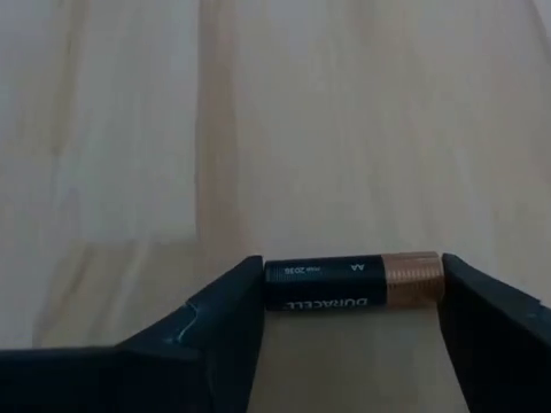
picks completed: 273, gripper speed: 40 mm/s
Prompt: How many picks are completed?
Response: 273 picks have been completed.

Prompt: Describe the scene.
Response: A dark two-fingered gripper is positioned around a black and copper AA battery, which lies horizontally between its fingertips. Behind it is a pale surface with a wood-grain pattern, and nothing else is on it.

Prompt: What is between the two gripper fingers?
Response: It is a Duracell AA battery with a black body and a copper-coloured end.

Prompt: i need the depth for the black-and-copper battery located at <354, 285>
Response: around 0.093 meters

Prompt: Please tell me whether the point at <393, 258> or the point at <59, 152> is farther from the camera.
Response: the point at <59, 152>

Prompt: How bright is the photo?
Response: The photo is fairly dim, with dark shadows toward the bottom.

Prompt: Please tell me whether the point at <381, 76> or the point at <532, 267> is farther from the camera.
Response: the point at <381, 76>

